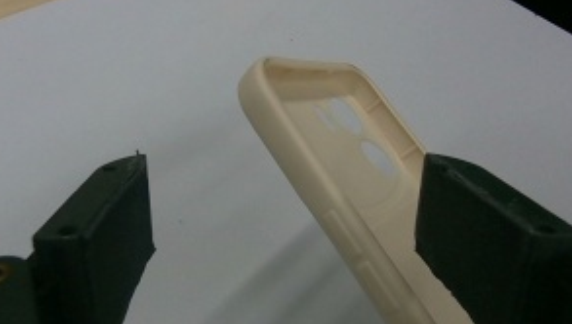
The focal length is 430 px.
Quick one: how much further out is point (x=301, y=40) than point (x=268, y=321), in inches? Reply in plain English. Something like 4.8 inches.
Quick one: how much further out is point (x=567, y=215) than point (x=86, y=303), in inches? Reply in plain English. Something like 8.6 inches.
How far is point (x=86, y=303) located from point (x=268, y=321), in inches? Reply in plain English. roughly 6.2 inches
